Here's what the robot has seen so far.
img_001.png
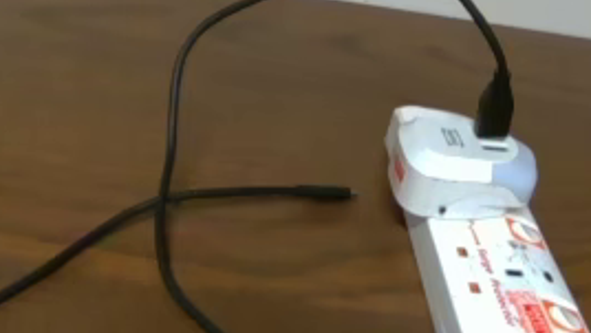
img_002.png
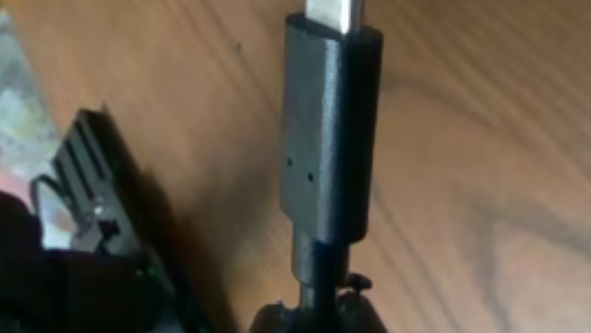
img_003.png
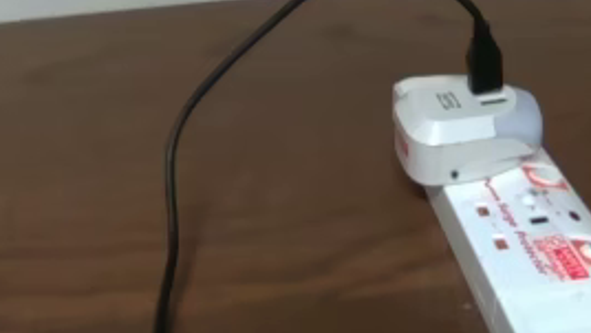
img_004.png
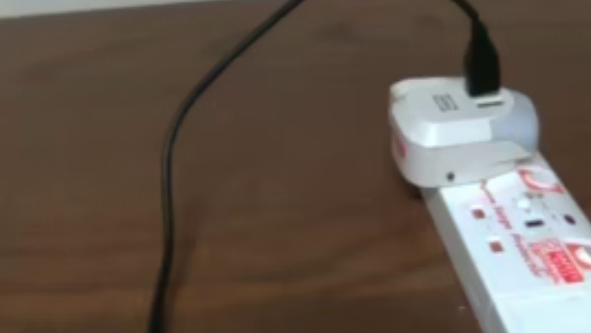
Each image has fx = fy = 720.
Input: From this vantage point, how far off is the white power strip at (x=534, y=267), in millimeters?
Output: 305 mm from the camera.
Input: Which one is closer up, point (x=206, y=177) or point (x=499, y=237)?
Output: Point (x=499, y=237) is nearer.
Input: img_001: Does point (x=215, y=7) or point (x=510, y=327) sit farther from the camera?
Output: The more distant is point (x=215, y=7).
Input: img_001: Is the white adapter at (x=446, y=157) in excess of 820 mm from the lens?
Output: Nope
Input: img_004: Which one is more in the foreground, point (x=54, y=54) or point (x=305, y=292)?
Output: Point (x=305, y=292) is nearer.
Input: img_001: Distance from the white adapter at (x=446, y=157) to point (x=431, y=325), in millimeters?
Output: Looks like 78 mm.
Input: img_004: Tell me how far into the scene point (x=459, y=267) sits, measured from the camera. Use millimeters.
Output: Roughly 331 mm from the viewpoint.
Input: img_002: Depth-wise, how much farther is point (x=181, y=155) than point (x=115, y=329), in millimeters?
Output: Something like 73 mm.
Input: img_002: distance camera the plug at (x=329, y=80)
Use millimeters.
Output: The camera is 83 mm from the plug at (x=329, y=80).
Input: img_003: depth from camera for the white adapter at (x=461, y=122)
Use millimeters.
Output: I'd say 339 mm.
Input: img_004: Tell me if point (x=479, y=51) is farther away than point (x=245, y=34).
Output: Nope
